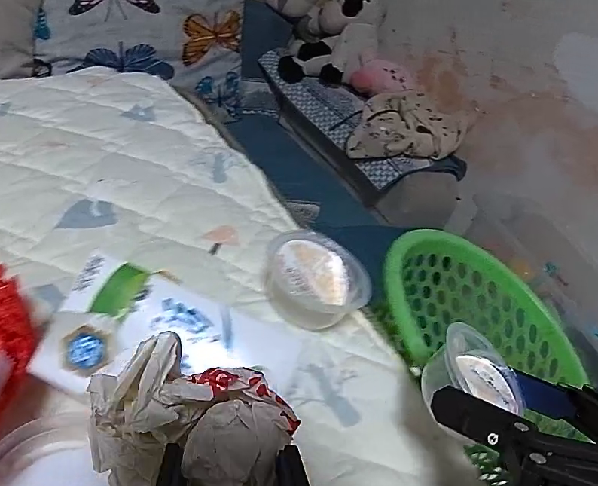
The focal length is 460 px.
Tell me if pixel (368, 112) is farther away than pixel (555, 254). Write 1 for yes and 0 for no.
1
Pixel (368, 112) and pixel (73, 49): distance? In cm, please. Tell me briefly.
Estimated: 72.2cm.
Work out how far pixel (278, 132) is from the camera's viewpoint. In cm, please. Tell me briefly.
135.0cm from the camera.
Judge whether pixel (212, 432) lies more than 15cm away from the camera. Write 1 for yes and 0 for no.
0
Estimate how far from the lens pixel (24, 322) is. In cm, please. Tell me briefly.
About 17.1cm.
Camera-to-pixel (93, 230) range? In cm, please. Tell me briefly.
Depth: 29.6cm.
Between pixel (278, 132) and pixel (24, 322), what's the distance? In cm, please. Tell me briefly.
Just about 123.4cm.
